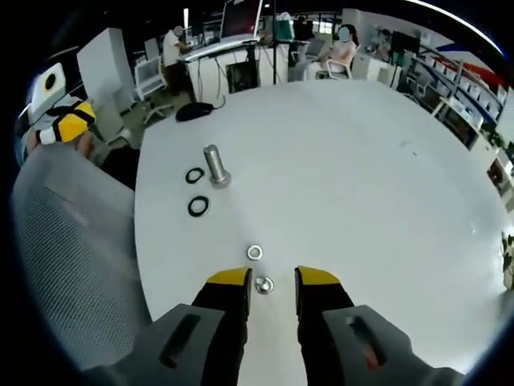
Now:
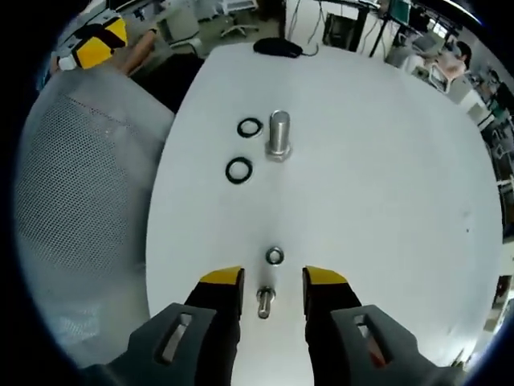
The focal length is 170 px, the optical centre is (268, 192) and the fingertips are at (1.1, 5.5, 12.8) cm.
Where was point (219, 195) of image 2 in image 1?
[190, 229]
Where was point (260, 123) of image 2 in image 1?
[202, 170]
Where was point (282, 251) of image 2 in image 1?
[259, 247]
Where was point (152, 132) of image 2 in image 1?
[121, 208]
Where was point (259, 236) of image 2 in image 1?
[234, 244]
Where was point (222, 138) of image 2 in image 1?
[176, 190]
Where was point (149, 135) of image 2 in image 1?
[119, 210]
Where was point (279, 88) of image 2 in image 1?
[205, 140]
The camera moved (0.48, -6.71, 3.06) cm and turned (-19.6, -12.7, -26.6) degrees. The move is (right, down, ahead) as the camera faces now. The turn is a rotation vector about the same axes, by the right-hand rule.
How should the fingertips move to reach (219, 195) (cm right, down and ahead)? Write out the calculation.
Match in image 1: (190, 229)
Lens distortion: small
With the camera's turn undone = (190, 229) rotated by (19.6, 12.7, 26.6) degrees = (236, 143)
Disparity in y = 143 - 195 = -52 px
Pixels from centre = 143 - 192 = -49 px
Depth = (focal length * move down - pixels from centre * move ahead) / disparity = (170 * (-6.71) - (-49) * 3.06) / (-52) = (-1140.7 - (-149.94)) / (-52) = -990.76 / (-52) = 19.1 cm
Right of the camera = (x - centre x) * depth / focal length = (219 - 268) * 19.1 / 170 = -5.5 cm
Down from the camera = (y - centre y) * depth / focal length = (195 - 192) * 19.1 / 170 = 0.3 cm
From the fingertips = (right, down, depth) - fingertips = (-5.5, 0.3, 19.1) - (1.1, 5.5, 12.8) = (-6.6, -5.2, 6.3) cm
Is that point where the fingertips would close? no
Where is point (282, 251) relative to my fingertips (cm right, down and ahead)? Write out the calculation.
Match in image 1: (259, 247)
Lens distortion: small
With the camera's turn undone = (259, 247) rotated by (19.6, 12.7, 26.6) degrees = (286, 188)
Disparity in y = 188 - 251 = -63 px
Pixels from centre = 188 - 192 = -4 px
Depth = (focal length * move down - pixels from centre * move ahead) / disparity = (170 * (-6.71) - (-4) * 3.06) / (-63) = (-1140.7 - (-12.24)) / (-63) = -1128.46 / (-63) = 17.9 cm
Right of the camera ~ 1.5 cm
Down from the camera ~ 6.6 cm
From the fingertips = (right, down, depth) - fingertips = (1.5, 6.6, 17.9) - (1.1, 5.5, 12.8) = (0.4, 1.1, 5.1) cm
Is that point where the fingertips would close? no
